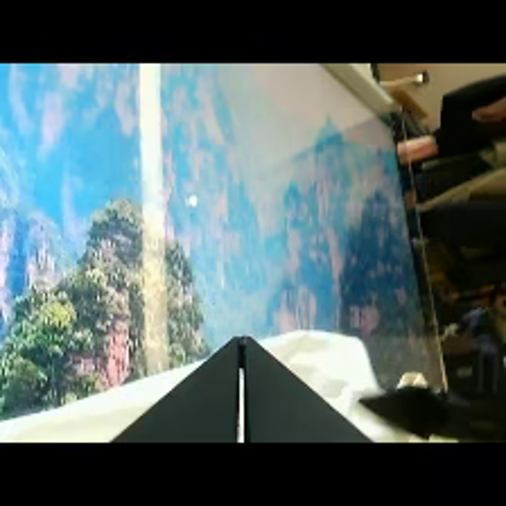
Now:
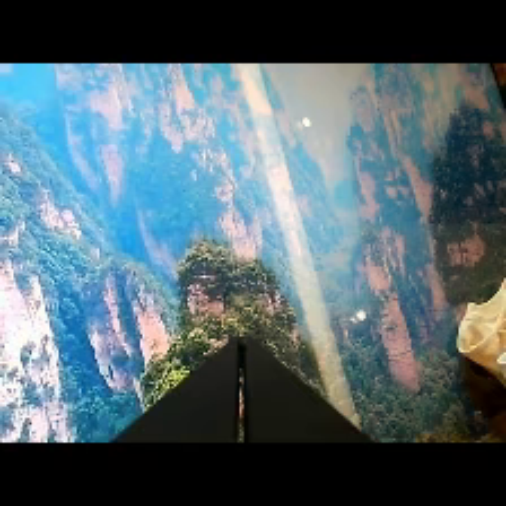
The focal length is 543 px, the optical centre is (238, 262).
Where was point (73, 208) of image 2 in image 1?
out of view
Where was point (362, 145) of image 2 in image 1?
[296, 204]
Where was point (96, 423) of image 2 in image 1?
out of view
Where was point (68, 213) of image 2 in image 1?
out of view
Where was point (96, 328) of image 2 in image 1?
out of view
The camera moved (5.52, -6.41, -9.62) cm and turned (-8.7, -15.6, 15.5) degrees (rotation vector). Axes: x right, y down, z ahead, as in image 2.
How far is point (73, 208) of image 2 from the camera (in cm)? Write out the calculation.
Same point in image 1: out of view, so can't triangulate
Depth by eye ≈ 47.8 cm
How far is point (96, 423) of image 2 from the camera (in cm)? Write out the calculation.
Same point in image 1: out of view, so can't triangulate
Depth by eye ≈ 44.4 cm
